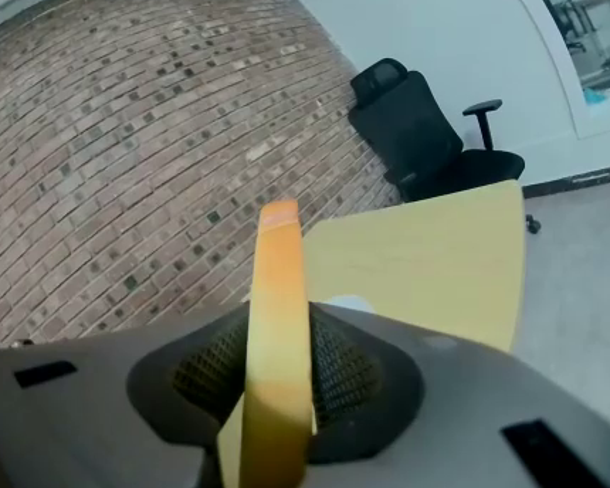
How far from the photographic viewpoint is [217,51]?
28.14 inches

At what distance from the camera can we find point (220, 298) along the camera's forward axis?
797 millimetres

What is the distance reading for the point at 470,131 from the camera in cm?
104.1

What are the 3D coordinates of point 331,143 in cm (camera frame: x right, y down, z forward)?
(14.9, -52.3, 105.5)

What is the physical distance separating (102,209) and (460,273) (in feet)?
3.19

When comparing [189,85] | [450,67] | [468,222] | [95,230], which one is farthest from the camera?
[450,67]

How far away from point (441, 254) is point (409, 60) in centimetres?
132.6

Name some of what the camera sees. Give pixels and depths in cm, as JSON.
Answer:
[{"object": "slice", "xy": [280, 342], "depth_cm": 9.1}]

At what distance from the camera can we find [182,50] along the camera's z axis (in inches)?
24.75

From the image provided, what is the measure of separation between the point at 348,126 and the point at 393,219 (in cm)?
88.2

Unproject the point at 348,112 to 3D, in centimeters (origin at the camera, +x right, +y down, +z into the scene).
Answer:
(27.8, -76.9, 112.6)

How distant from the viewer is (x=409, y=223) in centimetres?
43.7

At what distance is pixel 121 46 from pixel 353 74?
1.38 metres

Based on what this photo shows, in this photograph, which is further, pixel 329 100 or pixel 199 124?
pixel 329 100

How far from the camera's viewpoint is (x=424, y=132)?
1058mm

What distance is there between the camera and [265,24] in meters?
0.83

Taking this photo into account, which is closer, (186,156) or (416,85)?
(186,156)

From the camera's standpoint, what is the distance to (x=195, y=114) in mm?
698
